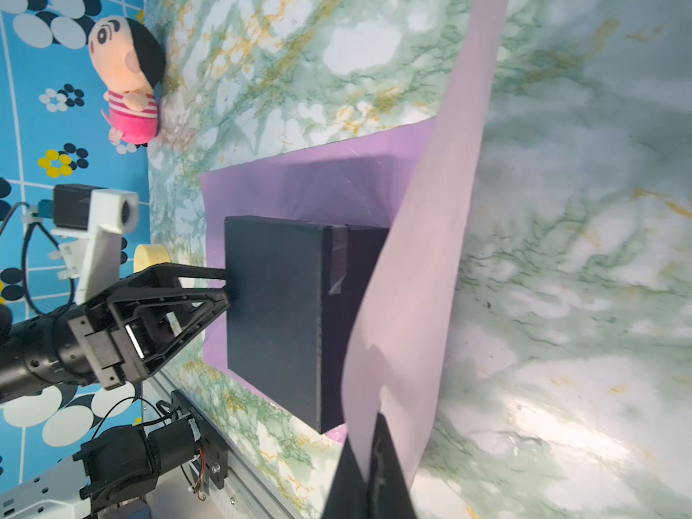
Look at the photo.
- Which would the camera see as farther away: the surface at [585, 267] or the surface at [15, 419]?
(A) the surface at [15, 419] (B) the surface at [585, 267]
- (A) the surface at [15, 419]
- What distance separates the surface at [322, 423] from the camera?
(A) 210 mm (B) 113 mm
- (A) 210 mm
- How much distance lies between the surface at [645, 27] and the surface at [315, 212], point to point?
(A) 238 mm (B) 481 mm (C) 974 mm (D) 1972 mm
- (A) 238 mm
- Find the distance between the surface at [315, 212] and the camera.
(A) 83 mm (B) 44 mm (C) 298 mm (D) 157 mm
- (C) 298 mm
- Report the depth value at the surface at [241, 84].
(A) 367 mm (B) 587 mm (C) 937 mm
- (A) 367 mm
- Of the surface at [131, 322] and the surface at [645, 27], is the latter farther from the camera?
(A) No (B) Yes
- (A) No
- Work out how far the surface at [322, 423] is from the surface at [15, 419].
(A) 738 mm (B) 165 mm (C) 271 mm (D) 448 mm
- (A) 738 mm
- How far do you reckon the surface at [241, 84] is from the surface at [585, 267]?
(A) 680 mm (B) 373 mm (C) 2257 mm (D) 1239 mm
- (B) 373 mm
